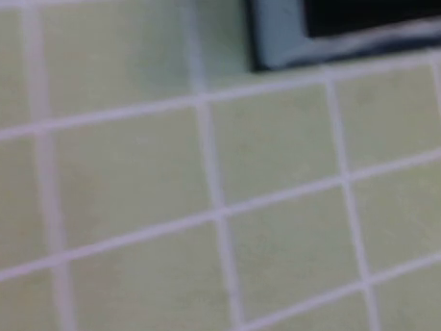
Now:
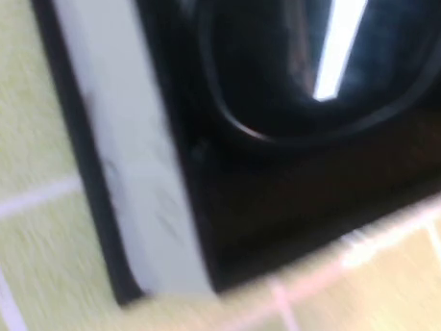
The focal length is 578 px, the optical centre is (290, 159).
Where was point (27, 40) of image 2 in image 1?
out of view
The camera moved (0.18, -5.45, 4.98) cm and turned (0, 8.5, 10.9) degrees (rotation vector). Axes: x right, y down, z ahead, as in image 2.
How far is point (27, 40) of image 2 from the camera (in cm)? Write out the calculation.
Same point in image 1: out of view, so can't triangulate
Depth by eye ≈ 16.0 cm
